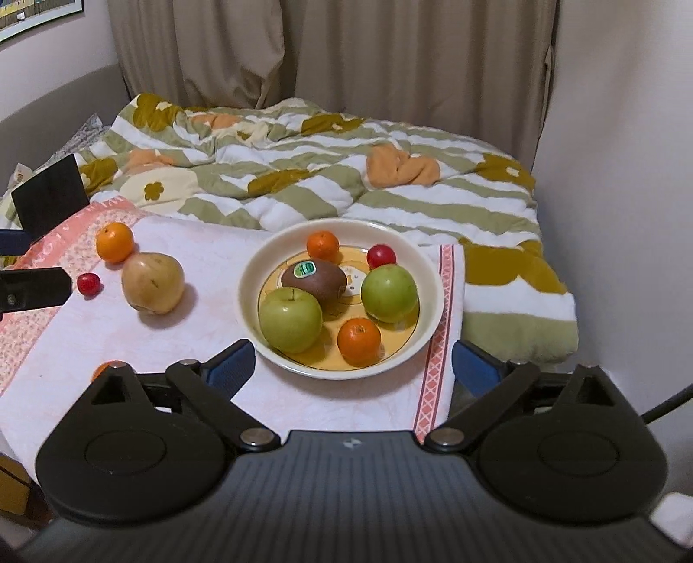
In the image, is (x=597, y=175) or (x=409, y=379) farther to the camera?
(x=597, y=175)

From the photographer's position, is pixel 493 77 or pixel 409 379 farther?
pixel 493 77

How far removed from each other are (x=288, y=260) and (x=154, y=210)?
25.29 inches

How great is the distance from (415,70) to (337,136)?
0.476 meters

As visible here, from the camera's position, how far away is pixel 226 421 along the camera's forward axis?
0.204ft

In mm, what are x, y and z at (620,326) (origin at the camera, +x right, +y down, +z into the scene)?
(581, 129, 509)

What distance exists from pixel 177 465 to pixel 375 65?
146.3 centimetres

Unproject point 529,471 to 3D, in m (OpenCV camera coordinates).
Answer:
(0.031, 0.036, 0.042)

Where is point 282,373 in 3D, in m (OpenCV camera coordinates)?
(-0.061, 0.095, 0.272)

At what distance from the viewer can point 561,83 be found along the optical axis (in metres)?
0.830

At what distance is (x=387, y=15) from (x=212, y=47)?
78.3 cm

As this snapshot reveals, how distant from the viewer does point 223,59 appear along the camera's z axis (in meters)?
1.173

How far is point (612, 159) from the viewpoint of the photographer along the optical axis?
0.578m

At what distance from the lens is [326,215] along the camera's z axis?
73.8 centimetres

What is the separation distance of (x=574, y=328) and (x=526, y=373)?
18.18 inches

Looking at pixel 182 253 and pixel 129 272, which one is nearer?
pixel 129 272

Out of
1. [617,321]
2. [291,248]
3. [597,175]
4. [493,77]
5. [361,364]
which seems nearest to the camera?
[361,364]

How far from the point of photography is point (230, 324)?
308mm

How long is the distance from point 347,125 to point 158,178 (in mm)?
728

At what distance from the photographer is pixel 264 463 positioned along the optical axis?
0.049 metres

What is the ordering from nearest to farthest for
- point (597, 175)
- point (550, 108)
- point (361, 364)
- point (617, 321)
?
point (361, 364), point (617, 321), point (597, 175), point (550, 108)

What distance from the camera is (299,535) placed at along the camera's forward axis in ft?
0.111

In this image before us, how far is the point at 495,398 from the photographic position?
0.071 m
